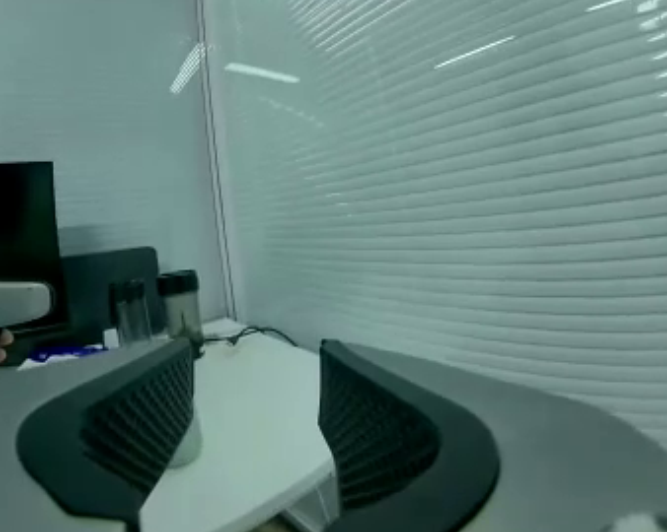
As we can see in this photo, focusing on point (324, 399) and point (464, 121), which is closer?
point (324, 399)

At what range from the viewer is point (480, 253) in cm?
43.7

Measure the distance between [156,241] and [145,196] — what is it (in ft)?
0.449

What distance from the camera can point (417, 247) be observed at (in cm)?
49.9

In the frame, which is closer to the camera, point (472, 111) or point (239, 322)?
point (472, 111)

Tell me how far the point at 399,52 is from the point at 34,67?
90.3 centimetres

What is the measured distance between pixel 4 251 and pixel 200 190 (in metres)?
0.566

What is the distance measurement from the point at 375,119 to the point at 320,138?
137mm

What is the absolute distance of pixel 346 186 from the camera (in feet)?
1.854

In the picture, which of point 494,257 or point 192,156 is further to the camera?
point 192,156

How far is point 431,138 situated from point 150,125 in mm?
753

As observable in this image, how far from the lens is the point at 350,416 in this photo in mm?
102

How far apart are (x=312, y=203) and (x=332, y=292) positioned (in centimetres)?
19.5

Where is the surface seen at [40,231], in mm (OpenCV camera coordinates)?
(-577, -38, 413)

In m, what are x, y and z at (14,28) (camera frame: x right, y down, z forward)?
(-0.824, -0.604, 0.325)

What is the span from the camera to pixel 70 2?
0.416 meters

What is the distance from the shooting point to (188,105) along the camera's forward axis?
2.504 feet

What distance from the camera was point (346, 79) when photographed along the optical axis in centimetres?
49.4

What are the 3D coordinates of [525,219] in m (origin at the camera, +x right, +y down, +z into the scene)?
(0.259, -0.051, 0.384)

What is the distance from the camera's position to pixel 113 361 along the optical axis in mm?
80

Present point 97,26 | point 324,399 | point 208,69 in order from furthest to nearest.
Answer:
point 208,69 → point 97,26 → point 324,399

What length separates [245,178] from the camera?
776mm

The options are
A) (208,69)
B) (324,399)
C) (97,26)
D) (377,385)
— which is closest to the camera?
(377,385)
